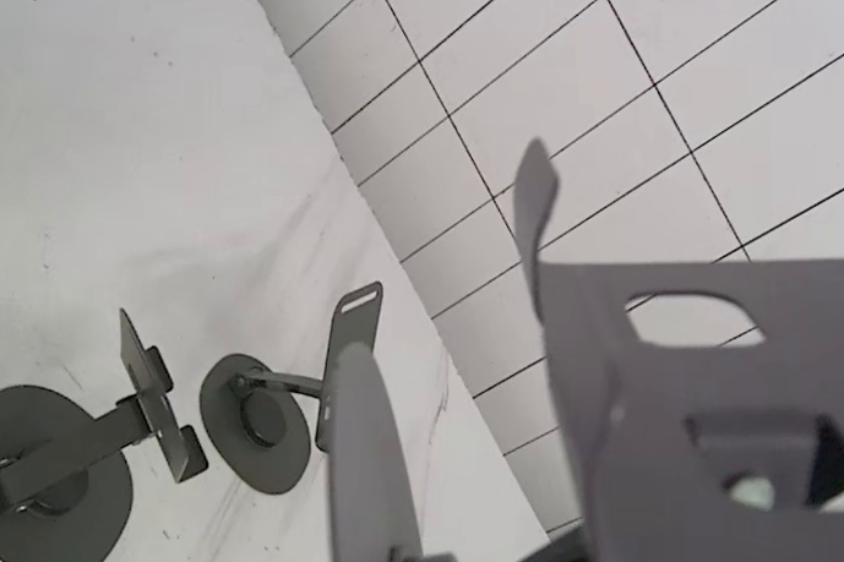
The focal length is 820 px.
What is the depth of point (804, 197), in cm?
64.0
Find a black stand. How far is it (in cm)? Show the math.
Pixel: (39, 480)
Opposite edges: (15, 386), (126, 517)
Apparent size = √((126 − 15)² + (517 − 386)²) = 172 px
Actual size ≈ 7.6 cm
Depth = focal length × actual size ÷ apparent size = 820 × 7.6 ÷ 172 = 36.2 cm
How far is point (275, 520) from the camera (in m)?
0.473
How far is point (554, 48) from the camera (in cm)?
69.2
